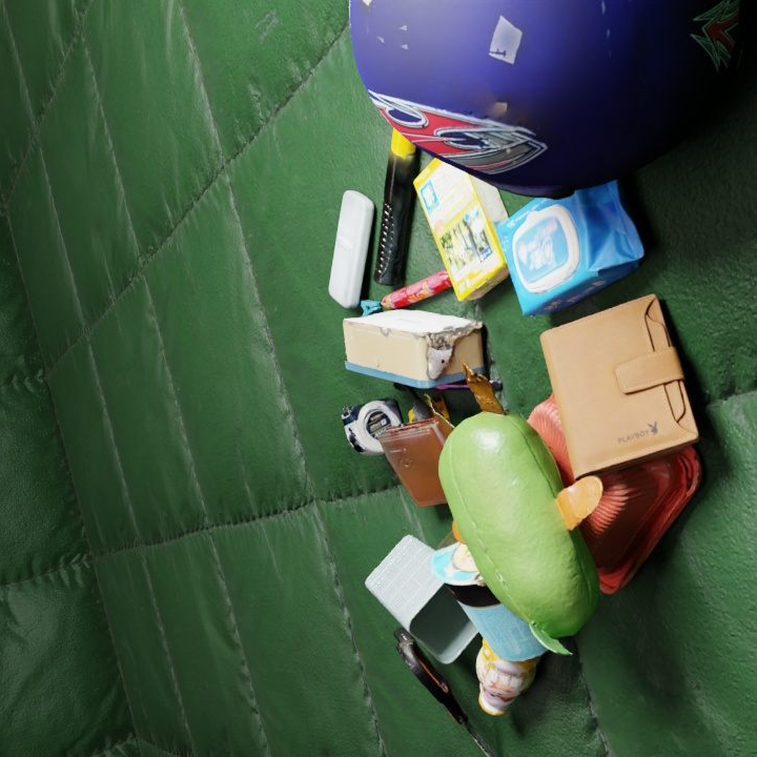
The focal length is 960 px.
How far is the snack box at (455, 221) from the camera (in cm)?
95.5
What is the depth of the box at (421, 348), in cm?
103.7
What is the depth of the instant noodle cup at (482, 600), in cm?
94.4
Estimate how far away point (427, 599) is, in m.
1.036
